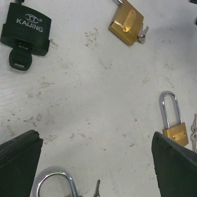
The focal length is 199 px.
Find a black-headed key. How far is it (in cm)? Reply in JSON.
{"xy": [20, 59], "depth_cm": 24.0}
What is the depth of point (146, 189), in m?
0.358
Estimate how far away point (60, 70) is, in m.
0.286
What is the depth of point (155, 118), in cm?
38.0
